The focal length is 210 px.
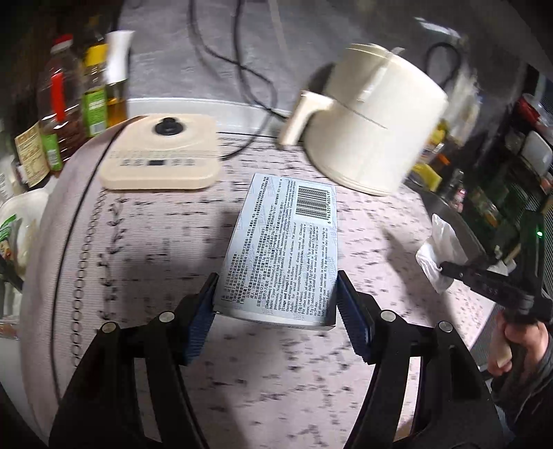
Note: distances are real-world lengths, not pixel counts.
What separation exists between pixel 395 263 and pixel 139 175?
1.196 ft

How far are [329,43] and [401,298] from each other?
50.7 cm

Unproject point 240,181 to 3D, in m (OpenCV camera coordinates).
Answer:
(-0.052, -0.057, 0.298)

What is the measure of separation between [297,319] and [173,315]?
2.31 inches

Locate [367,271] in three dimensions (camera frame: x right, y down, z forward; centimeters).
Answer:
(11.5, 6.4, 24.7)

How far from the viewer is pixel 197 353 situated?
0.07 m

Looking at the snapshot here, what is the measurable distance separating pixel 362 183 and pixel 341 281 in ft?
0.95

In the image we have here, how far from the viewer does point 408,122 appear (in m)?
0.26

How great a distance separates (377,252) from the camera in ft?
0.92

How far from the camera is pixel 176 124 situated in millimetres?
299

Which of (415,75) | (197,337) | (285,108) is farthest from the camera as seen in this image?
(285,108)

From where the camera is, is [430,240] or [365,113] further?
[365,113]

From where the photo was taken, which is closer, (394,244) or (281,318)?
(281,318)

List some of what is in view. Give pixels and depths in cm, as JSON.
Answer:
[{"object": "pale blue printed carton", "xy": [283, 252], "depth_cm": 11.7}, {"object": "flat cream induction cooker", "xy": [161, 159], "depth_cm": 24.2}]

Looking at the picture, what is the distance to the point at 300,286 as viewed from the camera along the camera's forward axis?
106 millimetres

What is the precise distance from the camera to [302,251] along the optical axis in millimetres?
118

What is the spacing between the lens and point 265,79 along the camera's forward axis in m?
0.38

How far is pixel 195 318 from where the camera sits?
2.91 inches
